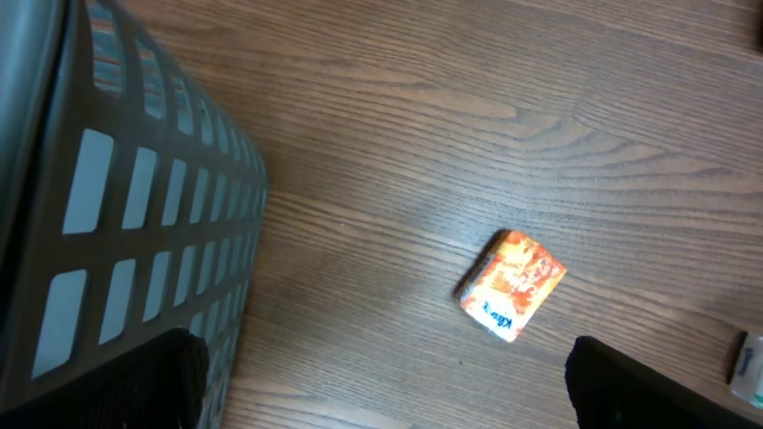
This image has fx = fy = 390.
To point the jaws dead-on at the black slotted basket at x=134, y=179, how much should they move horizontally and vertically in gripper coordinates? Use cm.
left 7.4 centimetres; up 3.1 centimetres
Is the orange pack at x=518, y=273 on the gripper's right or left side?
right
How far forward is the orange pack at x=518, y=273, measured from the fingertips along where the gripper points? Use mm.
182 millimetres
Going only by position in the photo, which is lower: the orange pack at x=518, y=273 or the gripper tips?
the gripper tips
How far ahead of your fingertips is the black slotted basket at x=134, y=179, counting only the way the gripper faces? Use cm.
3.8 centimetres
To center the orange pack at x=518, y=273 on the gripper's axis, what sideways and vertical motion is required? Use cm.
right 10.6 centimetres; down 10.2 centimetres
